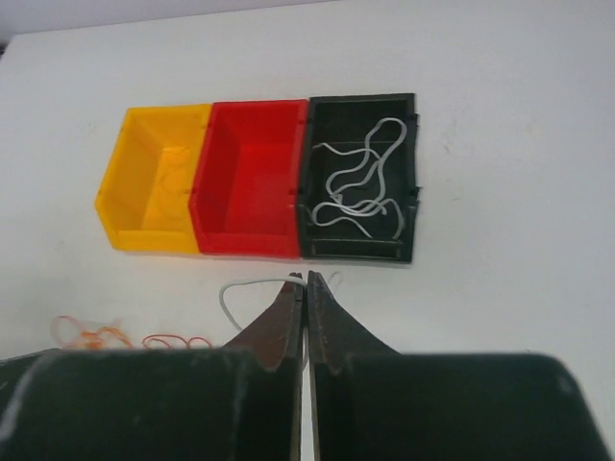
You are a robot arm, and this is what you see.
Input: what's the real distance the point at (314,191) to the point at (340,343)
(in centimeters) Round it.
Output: Approx. 36 centimeters
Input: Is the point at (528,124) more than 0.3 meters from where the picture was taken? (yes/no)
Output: Yes
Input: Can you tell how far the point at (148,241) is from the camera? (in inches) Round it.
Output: Approx. 18 inches
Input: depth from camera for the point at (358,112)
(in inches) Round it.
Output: Approx. 17 inches
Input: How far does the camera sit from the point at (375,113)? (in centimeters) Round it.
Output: Approx. 44 centimeters
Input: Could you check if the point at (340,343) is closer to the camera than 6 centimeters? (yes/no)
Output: No
